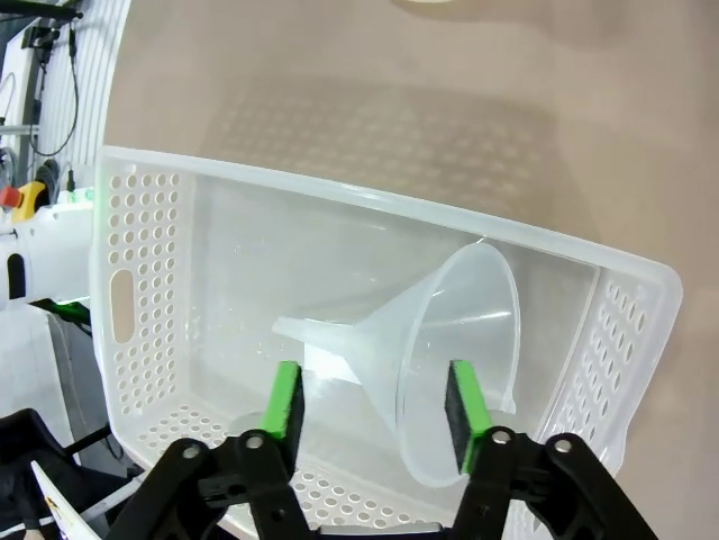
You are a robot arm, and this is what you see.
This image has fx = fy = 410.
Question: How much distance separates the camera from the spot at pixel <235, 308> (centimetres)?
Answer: That's 27.5 centimetres.

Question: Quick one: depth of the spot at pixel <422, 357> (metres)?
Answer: Close to 0.226 metres.

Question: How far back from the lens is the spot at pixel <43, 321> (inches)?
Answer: 76.9 inches, roughly.

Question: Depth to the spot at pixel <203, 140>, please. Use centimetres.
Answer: It's 25.7 centimetres away.

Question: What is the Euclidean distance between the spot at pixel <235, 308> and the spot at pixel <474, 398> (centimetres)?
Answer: Looks like 19.9 centimetres.

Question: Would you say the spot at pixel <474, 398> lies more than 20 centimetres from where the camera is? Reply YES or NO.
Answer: NO.

